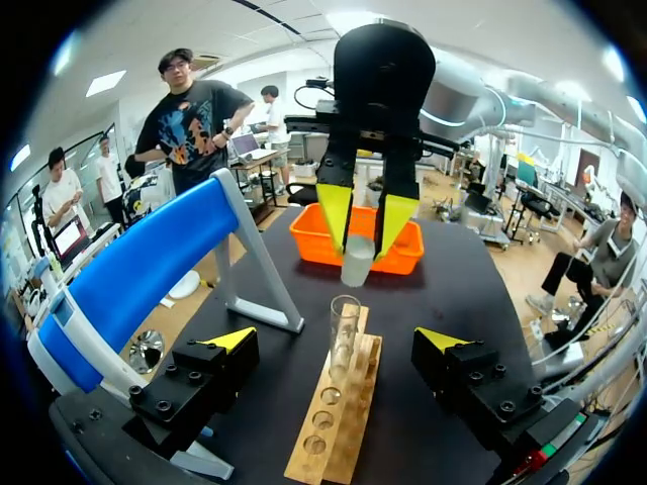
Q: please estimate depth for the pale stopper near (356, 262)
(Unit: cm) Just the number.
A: 11.7
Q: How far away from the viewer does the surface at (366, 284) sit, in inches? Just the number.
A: 17.6
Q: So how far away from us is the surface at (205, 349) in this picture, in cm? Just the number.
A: 6.7
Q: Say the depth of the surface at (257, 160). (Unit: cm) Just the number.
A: 175.0
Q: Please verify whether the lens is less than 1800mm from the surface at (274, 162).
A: No
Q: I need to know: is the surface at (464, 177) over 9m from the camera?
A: No
